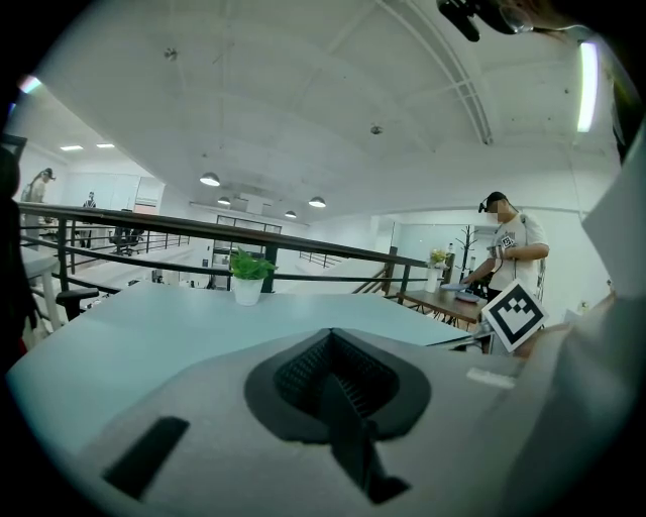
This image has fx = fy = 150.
How much distance separates the camera from the spot at [420, 130] in feet?
=> 7.6 feet
For this image, determine the depth of the spot at [425, 194]. I need it in feet.
=> 9.6 feet
From the camera's point of view, is the spot at [313, 181] more than 7.9 feet away? Answer yes or no.
=> yes
Quick one: depth of the spot at [438, 296] in feet?
=> 3.9 feet
Distance between the spot at [313, 181] and the spot at [443, 253] please
I need it in feet.
=> 17.3 feet
Depth reading at the spot at [207, 354] in feet?
=> 0.7 feet
what is distance between the spot at [425, 194] and the spot at [438, 296]
I need it in feet.
=> 8.9 feet
